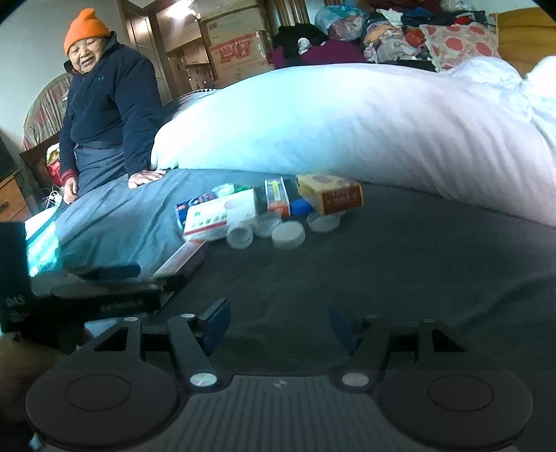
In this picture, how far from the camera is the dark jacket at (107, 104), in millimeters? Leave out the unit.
660
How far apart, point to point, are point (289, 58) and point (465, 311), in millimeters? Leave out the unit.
1664
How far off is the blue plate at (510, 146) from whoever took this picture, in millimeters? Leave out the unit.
No blue plate in view
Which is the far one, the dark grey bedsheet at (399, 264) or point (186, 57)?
point (186, 57)
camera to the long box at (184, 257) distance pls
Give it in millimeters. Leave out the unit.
293
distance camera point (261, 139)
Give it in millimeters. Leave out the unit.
464
